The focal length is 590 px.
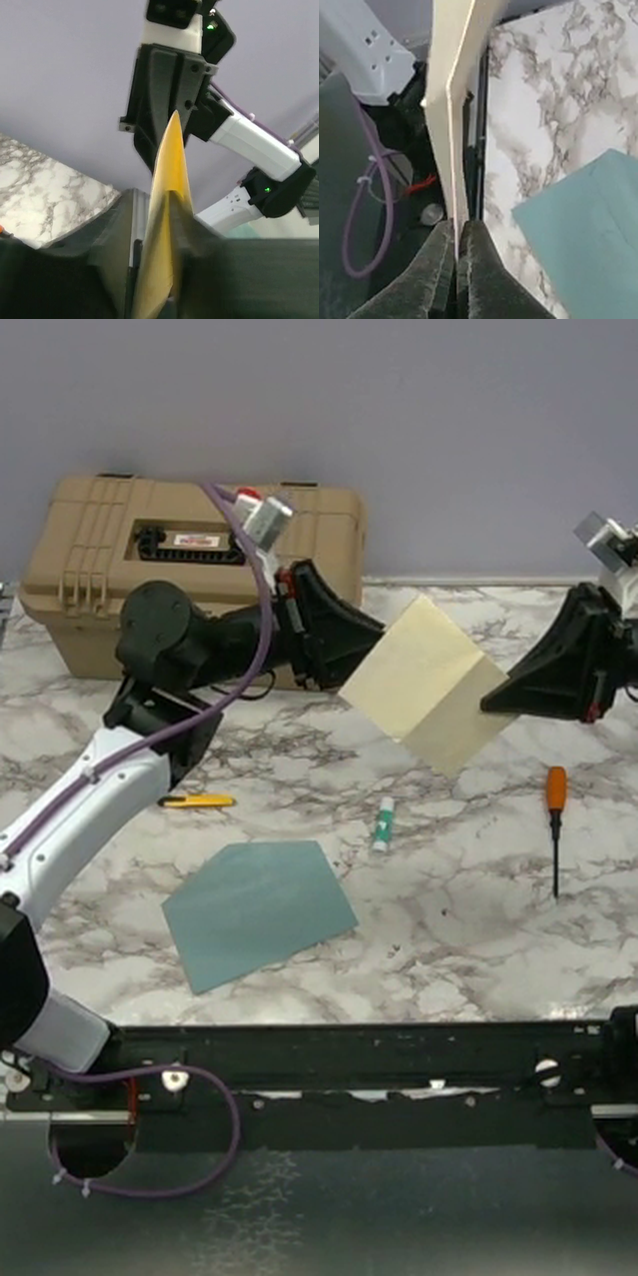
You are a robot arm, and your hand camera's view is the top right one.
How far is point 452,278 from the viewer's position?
0.103 m

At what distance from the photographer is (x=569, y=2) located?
33.18 inches

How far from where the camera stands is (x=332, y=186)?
2.655 feet

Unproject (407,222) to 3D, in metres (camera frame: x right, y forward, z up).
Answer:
(-0.084, 0.709, -0.075)

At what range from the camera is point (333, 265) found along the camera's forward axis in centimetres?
71.9

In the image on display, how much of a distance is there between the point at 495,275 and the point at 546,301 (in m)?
0.487

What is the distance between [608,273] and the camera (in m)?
0.561

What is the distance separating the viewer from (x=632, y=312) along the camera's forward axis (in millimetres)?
527

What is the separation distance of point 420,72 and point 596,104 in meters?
0.210

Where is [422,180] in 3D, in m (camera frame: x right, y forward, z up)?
(-0.068, 0.725, -0.026)

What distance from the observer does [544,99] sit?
744 millimetres

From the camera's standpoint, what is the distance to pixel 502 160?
710 millimetres

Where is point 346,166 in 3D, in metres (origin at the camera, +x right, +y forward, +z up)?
(-0.181, 0.820, -0.010)

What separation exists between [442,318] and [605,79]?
664mm

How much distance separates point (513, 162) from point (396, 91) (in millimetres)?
166

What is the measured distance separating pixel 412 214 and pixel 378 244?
53 mm

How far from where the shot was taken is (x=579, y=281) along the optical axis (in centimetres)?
56.8
